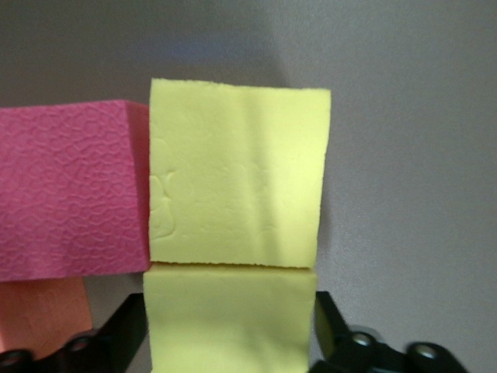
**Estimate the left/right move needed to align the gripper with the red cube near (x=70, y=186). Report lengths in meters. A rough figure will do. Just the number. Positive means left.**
0.05

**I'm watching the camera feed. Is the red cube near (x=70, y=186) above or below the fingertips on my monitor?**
above

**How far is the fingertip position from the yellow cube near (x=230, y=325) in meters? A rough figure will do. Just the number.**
0.05

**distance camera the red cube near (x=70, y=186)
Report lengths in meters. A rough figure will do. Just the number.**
0.11

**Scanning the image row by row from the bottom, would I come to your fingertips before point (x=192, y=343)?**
no

